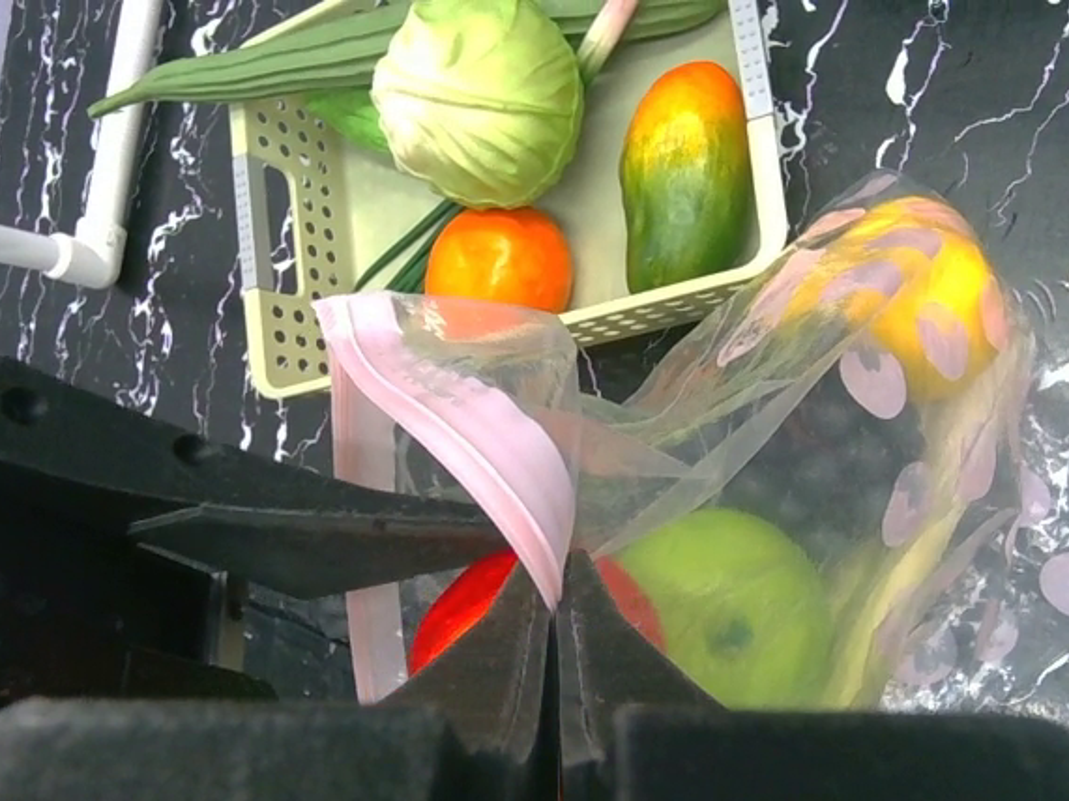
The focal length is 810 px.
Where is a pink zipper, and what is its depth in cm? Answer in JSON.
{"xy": [472, 431], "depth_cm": 14.5}
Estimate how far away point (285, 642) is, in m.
0.544
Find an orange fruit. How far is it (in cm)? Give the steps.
Position in the image: (500, 259)
Edge pixels: (435, 245), (571, 265)
Span in the image = √((571 − 435)² + (265 − 245)²) = 137 px
Actual span ≈ 7.2 cm
Distance = focal length × actual span / span in the image = 810 × 7.2 / 137 = 42.6 cm
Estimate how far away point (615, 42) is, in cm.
40.4
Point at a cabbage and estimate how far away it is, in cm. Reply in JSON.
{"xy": [482, 94], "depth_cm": 35.5}
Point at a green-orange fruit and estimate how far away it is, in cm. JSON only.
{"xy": [684, 169], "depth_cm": 37.4}
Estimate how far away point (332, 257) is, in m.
0.509
